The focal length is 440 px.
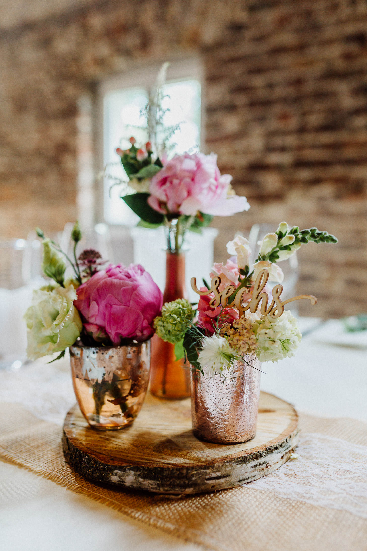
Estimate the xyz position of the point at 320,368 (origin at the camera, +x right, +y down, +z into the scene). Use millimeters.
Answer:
(310, 210, 1000)

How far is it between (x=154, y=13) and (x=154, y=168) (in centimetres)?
291

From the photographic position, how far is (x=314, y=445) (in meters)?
0.64

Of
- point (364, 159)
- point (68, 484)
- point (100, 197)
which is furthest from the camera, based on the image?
point (100, 197)

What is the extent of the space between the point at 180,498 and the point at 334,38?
108 inches

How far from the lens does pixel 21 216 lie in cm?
411

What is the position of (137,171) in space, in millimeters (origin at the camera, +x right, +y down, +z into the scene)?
(-78, -176, 743)

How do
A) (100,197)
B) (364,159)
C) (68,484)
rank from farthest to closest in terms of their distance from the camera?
(100,197) → (364,159) → (68,484)

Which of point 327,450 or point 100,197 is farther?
point 100,197

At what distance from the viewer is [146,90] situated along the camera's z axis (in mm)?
3473

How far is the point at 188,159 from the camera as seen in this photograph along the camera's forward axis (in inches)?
25.9

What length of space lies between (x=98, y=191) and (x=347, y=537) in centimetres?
365

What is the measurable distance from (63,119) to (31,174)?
2.04 feet

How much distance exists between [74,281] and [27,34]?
405 cm

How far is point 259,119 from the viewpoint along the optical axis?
9.33 feet

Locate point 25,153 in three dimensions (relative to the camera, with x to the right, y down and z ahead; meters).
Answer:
(-1.44, -1.12, 4.03)

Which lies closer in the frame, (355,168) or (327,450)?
(327,450)

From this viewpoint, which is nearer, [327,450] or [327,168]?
[327,450]

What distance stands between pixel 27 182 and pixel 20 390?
139 inches

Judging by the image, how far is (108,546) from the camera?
17.0 inches

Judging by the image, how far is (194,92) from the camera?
3.24m

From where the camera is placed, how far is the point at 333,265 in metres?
2.71

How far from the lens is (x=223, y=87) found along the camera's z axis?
9.70 feet
